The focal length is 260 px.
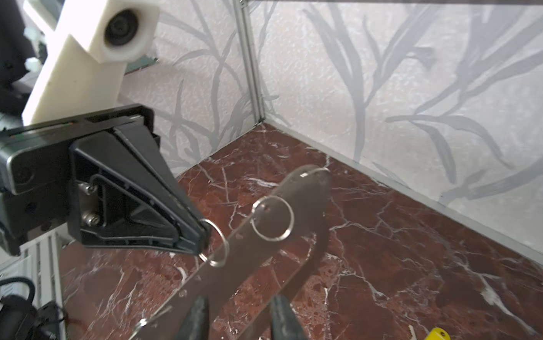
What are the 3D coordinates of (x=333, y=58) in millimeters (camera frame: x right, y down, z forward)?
(142, -248, 634)

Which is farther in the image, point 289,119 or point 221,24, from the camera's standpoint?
point 289,119

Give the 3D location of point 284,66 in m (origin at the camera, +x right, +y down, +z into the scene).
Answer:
(0.035, -0.285, 0.766)

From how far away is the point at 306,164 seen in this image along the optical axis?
737 millimetres

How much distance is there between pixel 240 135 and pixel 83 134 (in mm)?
845

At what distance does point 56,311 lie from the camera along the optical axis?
49.3 cm

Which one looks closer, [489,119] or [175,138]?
[489,119]

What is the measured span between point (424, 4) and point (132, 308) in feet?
2.415

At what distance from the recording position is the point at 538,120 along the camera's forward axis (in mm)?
437

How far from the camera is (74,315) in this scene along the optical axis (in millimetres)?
496

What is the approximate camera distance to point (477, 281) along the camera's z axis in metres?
0.482

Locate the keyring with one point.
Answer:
[291,224]

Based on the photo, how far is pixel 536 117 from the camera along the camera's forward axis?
0.436m

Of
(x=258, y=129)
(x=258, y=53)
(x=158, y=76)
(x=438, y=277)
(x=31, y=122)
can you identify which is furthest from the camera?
(x=258, y=129)

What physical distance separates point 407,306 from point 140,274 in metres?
0.512

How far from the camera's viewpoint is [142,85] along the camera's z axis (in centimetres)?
66.4

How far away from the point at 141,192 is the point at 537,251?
66.4 cm

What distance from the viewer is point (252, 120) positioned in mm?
975
